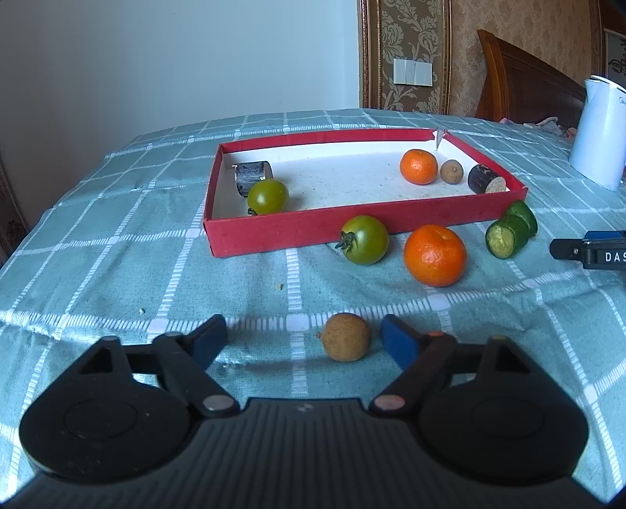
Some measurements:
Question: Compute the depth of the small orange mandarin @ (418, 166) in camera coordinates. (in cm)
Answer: 29.1 cm.

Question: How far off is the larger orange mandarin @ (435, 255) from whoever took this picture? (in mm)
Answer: 172 mm.

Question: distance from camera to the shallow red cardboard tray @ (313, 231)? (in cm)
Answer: 21.6 cm.

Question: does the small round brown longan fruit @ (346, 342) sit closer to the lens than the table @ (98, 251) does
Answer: Yep.

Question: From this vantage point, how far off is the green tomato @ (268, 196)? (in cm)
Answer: 23.7 cm.

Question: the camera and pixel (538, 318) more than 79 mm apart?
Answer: Yep.

